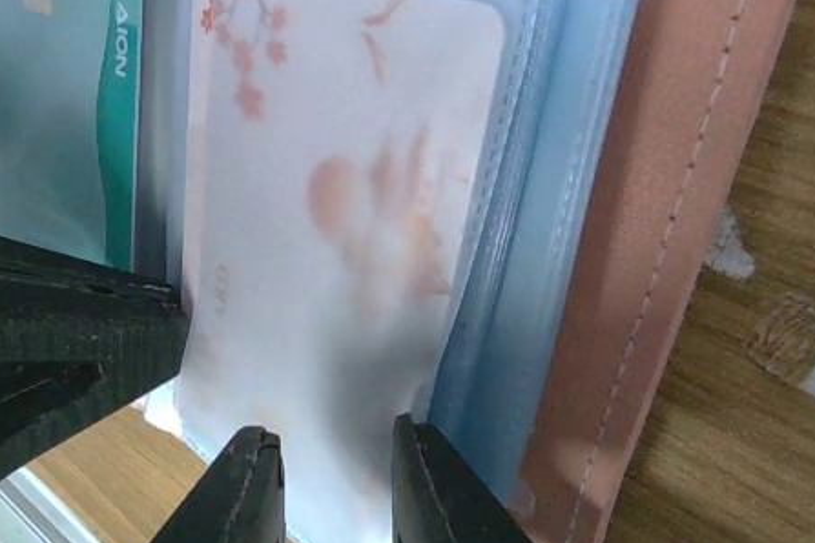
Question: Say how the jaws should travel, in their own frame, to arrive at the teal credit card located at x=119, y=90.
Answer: You'd move 1.5 inches to the left, 1.5 inches up and 1.8 inches forward.

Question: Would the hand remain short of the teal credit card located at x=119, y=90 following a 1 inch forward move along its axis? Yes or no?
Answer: Yes

